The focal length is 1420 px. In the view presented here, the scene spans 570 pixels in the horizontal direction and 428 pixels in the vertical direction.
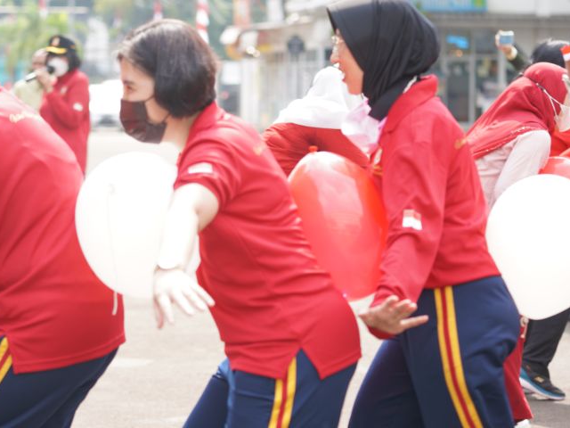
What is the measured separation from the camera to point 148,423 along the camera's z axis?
6586mm

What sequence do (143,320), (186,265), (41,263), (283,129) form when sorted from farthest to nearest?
(143,320)
(283,129)
(41,263)
(186,265)

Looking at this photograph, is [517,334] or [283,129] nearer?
[517,334]

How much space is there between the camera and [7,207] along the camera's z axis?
3871 mm

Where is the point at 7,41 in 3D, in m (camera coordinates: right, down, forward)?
(-15.21, -9.45, 77.29)

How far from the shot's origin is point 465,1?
39089mm

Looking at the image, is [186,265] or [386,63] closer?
[186,265]

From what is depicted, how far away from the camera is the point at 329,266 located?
3675 mm

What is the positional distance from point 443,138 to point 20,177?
116 cm

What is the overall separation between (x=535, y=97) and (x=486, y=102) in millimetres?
34876

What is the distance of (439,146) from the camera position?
12.4 ft

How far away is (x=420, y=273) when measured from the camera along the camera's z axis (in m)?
3.66

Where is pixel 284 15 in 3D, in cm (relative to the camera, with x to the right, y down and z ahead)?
(-2, -872, 6245)

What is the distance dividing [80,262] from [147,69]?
0.63 metres

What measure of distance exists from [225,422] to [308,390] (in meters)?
0.33

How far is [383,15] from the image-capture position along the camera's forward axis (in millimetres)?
3809

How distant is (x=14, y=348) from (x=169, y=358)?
4637mm

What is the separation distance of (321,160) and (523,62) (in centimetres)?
497

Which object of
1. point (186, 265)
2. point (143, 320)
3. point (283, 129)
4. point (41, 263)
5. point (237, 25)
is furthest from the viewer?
point (237, 25)

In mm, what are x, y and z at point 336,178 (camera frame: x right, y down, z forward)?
(136, -94, 3789)

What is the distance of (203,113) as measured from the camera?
362 cm

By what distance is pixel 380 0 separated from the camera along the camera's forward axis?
3.82m

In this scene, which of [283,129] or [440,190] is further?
[283,129]
